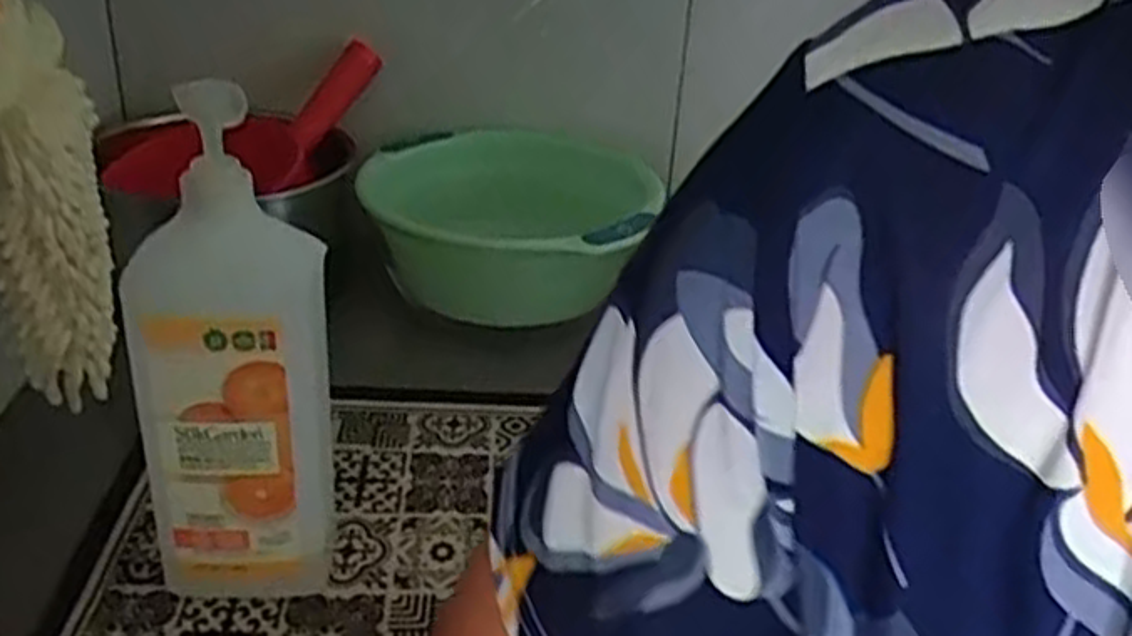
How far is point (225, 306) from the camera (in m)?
0.54
